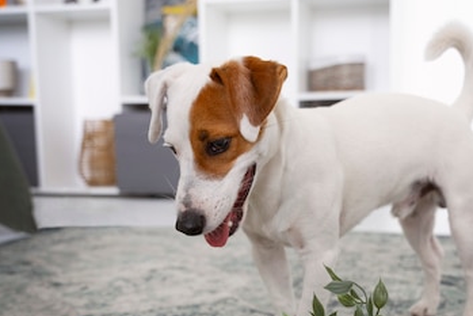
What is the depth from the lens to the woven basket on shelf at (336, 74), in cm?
410.5
